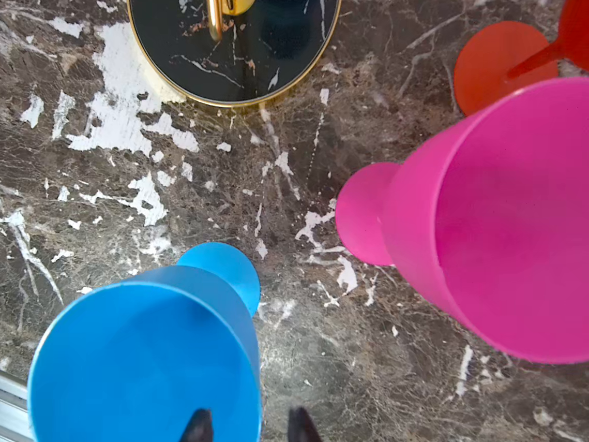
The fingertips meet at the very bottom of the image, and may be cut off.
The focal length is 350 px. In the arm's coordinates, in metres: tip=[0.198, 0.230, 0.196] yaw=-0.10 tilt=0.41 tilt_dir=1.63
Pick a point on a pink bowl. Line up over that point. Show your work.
Pink bowl: at (567, 148)
Going straight down, the gripper lands at: (249, 376)
Gap right in the picture ≈ 0.117 m
Gap up in the picture ≈ 0.077 m
Picture right, in the arm's axes = (cos(yaw), sin(yaw)) = (cos(-0.10), sin(-0.10)) = (0.995, -0.100)
Picture up, in the arm's axes = (-sin(yaw), cos(yaw)) = (0.100, 0.995)
Move = gap right · picture right + gap up · picture up = 0.117 · (0.995, -0.100) + 0.077 · (0.100, 0.995) = (0.124, 0.065) m
New position = tip + move = (0.198, 0.230) + (0.124, 0.065) = (0.322, 0.295) m
Distance to move = √(0.124² + 0.065²) = 0.140 m
Already lined up (within 0.02 m)? 0.140 ≥ 0.02, so no
